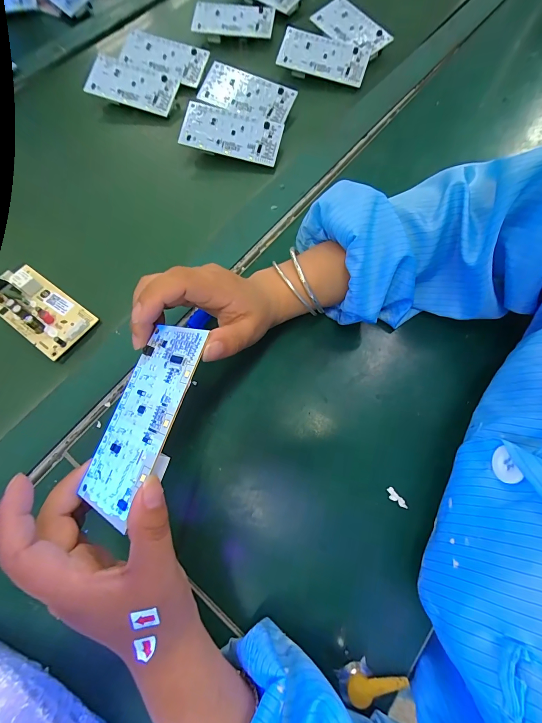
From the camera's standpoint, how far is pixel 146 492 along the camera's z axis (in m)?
0.164

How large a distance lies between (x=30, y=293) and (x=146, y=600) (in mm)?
302

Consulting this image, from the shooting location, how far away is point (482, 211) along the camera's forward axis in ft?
0.837

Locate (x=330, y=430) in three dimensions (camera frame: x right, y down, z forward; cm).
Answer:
(5.2, 6.0, 28.2)

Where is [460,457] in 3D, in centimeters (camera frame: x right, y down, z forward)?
(12.4, 6.3, 21.1)

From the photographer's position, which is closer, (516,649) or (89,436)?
(516,649)

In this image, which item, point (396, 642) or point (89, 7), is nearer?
point (396, 642)

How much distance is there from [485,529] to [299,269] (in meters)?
0.209

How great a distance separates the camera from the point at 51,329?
31.1 cm

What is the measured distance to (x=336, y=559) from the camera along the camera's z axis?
0.803ft

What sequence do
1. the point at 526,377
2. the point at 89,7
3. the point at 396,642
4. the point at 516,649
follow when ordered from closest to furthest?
the point at 516,649, the point at 526,377, the point at 396,642, the point at 89,7

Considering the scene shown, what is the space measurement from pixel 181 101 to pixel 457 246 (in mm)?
400

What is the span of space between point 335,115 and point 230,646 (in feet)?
1.824

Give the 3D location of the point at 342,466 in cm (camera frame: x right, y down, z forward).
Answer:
(5.9, 8.8, 27.0)

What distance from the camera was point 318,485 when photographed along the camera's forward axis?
0.873ft

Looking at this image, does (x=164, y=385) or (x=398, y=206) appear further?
(x=398, y=206)

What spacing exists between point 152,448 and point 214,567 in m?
0.128

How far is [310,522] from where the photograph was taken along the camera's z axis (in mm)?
257

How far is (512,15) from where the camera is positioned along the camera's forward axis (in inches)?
19.97

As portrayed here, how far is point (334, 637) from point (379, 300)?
0.826 feet

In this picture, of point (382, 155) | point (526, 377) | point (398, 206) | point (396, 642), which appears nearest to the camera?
point (526, 377)

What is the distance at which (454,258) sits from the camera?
0.921 feet

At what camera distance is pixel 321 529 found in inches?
10.02
